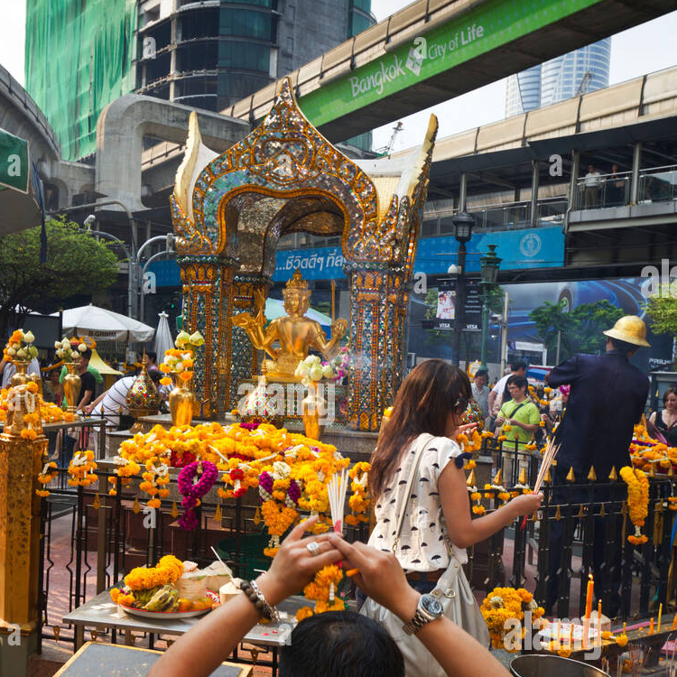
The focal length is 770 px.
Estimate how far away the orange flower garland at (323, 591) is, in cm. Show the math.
Endpoints: (340, 566), (297, 617)
Physical size ≈ 36.0 cm
Size in pixels = sqrt((340 - 297)^2 + (617 - 566)^2) = 67 px
Depth = focal length * physical size / size in pixels = 770 * 36.0 / 67 = 413.7 cm
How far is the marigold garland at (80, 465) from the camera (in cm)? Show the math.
Endpoints: (83, 450), (83, 487)
Physical size ≈ 24.3 cm
Size in pixels = 487 - 450 = 37 px
Depth = focal length * physical size / size in pixels = 770 * 24.3 / 37 = 505.7 cm
